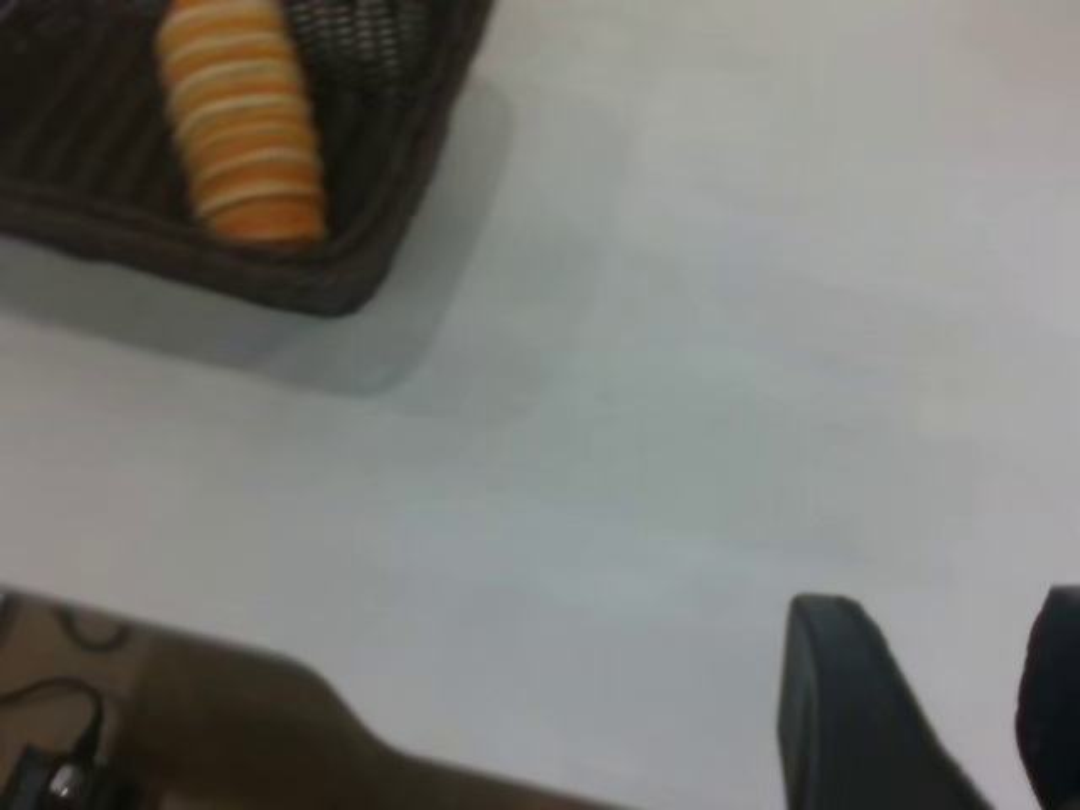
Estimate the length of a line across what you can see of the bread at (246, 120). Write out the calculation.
Real size ≈ 6.3 cm
Edge pixels: (175, 135), (310, 108)
Size in pixels = √((310 − 175)² + (135 − 108)²) = 138 px
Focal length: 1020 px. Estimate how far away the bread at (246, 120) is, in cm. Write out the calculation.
Distance = focal length × real size / size in pixels = 1020 × 6.3 / 138 = 46.6 cm
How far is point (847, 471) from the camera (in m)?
0.455
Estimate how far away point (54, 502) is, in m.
0.448
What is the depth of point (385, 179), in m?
0.407
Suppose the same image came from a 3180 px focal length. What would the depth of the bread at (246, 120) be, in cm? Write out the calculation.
Distance = focal length × real size / size in pixels = 3180 × 6.3 / 138 = 145.2 cm
